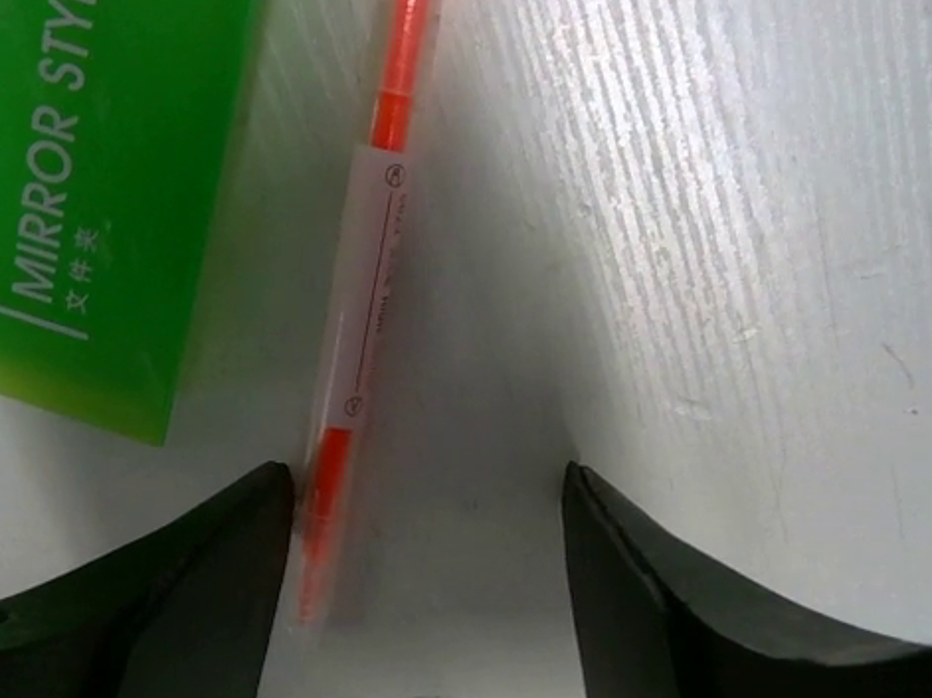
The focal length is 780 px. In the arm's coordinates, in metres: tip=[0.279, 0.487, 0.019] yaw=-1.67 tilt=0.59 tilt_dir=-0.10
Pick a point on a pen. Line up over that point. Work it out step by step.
Pen: at (382, 171)
Spot straight below the gripper: (426, 481)
Offset right in the picture ~ -0.007 m
Offset up in the picture ~ 0.057 m
Picture right, in the arm's axes = (cos(yaw), sin(yaw)) = (cos(-1.67), sin(-1.67)) = (-0.099, -0.995)
Picture up, in the arm's axes = (-sin(yaw), cos(yaw)) = (0.995, -0.099)
Move = offset right * picture right + offset up * picture up = -0.007 * (-0.099, -0.995) + 0.057 * (0.995, -0.099) = (0.057, 0.001) m
Target = tip + move = (0.279, 0.487) + (0.057, 0.001) = (0.336, 0.488) m
Distance to move = sqrt(0.057**2 + 0.001**2) = 0.057 m
Lined up before moving (within 0.02 m)? 0.057 >= 0.02, so no
